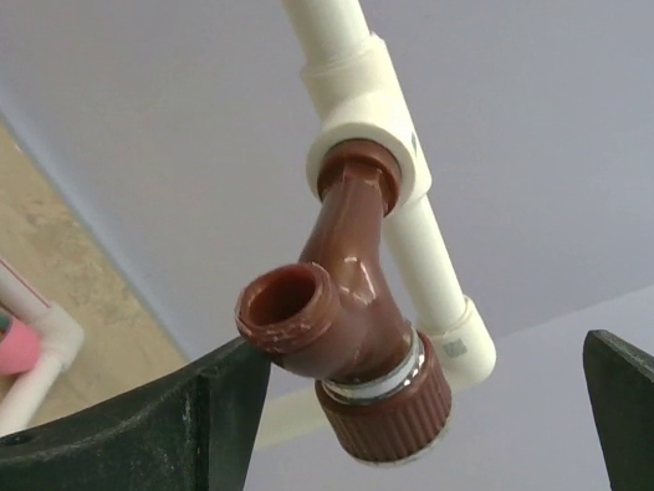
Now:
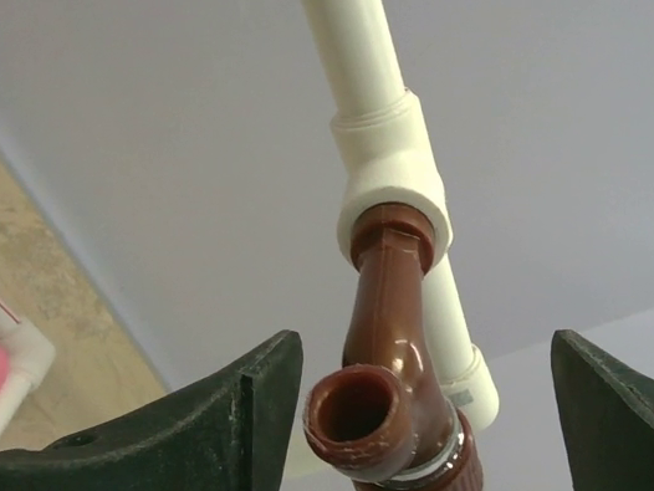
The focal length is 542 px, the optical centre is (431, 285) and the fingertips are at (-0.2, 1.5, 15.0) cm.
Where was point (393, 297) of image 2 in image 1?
[348, 221]
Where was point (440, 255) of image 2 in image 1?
[409, 193]
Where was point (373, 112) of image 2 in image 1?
[338, 55]
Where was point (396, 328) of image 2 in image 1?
[347, 247]
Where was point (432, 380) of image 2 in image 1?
[388, 303]
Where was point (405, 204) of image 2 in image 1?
[369, 139]
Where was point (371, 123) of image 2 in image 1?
[336, 66]
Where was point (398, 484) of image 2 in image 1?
[360, 400]
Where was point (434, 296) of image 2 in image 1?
[418, 245]
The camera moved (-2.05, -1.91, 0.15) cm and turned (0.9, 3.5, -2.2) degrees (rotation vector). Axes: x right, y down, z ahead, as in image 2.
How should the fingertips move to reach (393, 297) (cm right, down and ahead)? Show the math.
Match in image 1: (348, 221)
Lens distortion: small
With the camera's turn undone = (348, 221) rotated by (-0.9, -3.5, 2.2) degrees = (316, 225)
Shift in x = 316 - 393 = -77 px
Pixels from centre = 316 - 431 = -115 px
Depth = (focal length * move right - pixels from centre * move ahead) / shift = (542 * (-2.05) - (-115) * 0.15) / (-77) = (-1111.1 - (-17.25)) / (-77) = -1093.85 / (-77) = 14.2 cm
Right of the camera = (x - centre x) * depth / focal length = (393 - 431) * 14.2 / 542 = -1.0 cm
Down from the camera = (y - centre y) * depth / focal length = (297 - 285) * 14.2 / 542 = 0.3 cm
Offset = (right, down, depth) - fingertips = (-1.0, 0.3, 14.2) - (-0.2, 1.5, 15.0) = (-0.8, -1.2, -0.8) cm
Between the fingers? maybe
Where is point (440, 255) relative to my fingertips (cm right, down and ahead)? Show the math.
Match in image 1: (409, 193)
Lens distortion: small
With the camera's turn undone = (409, 193) rotated by (-0.9, -3.5, 2.2) degrees = (379, 200)
Shift in x = 379 - 440 = -61 px
Pixels from centre = 379 - 431 = -52 px
Depth = (focal length * move right - pixels from centre * move ahead) / shift = (542 * (-2.05) - (-52) * 0.15) / (-61) = (-1111.1 - (-7.8)) / (-61) = -1103.3 / (-61) = 18.1 cm
Right of the camera = (x - centre x) * depth / focal length = (440 - 431) * 18.1 / 542 = 0.3 cm
Down from the camera = (y - centre y) * depth / focal length = (255 - 285) * 18.1 / 542 = -1.0 cm
Offset = (right, down, depth) - fingertips = (0.3, -1.0, 18.1) - (-0.2, 1.5, 15.0) = (0.5, -2.5, 3.1) cm
Between the fingers? no
